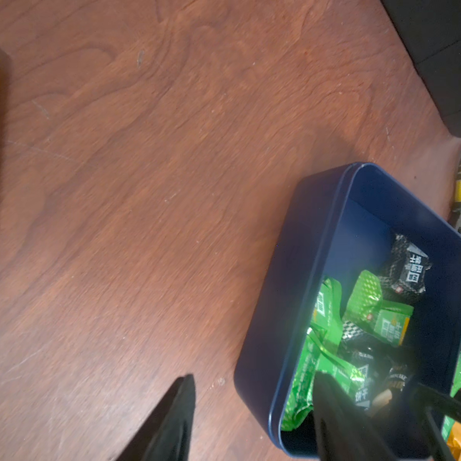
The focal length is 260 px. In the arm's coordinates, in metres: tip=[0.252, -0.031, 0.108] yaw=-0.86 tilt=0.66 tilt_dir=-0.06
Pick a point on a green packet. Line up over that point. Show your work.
Green packet: pixel (380, 315)
Going straight down, the gripper lands at: (190, 310)
Offset right in the picture ≈ 0.165 m
Offset up in the picture ≈ -0.020 m
Picture right, in the arm's axes = (cos(yaw), sin(yaw)) = (cos(-0.86), sin(-0.86)) = (0.652, -0.758)
Picture up, in the arm's axes = (-sin(yaw), cos(yaw)) = (0.758, 0.652)
Move = offset right · picture right + offset up · picture up = 0.165 · (0.652, -0.758) + (-0.020) · (0.758, 0.652) = (0.092, -0.138) m
Goal = tip + move = (0.252, -0.031) + (0.092, -0.138) = (0.344, -0.169) m
Distance to move = √(0.092² + (-0.138)²) = 0.166 m
Already lined up (within 0.02 m)? 0.166 ≥ 0.02, so no
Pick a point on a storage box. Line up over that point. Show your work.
Storage box: pixel (350, 247)
Going straight down, the gripper lands at: (190, 310)
Offset right in the picture ≈ 0.150 m
Offset up in the picture ≈ 0.037 m
Picture right, in the arm's axes = (cos(yaw), sin(yaw)) = (cos(-0.86), sin(-0.86)) = (0.652, -0.758)
Picture up, in the arm's axes = (-sin(yaw), cos(yaw)) = (0.758, 0.652)
Move = offset right · picture right + offset up · picture up = 0.150 · (0.652, -0.758) + 0.037 · (0.758, 0.652) = (0.126, -0.090) m
Goal = tip + move = (0.252, -0.031) + (0.126, -0.090) = (0.378, -0.121) m
Distance to move = √(0.126² + (-0.090)²) = 0.155 m
Already lined up (within 0.02 m)? 0.155 ≥ 0.02, so no
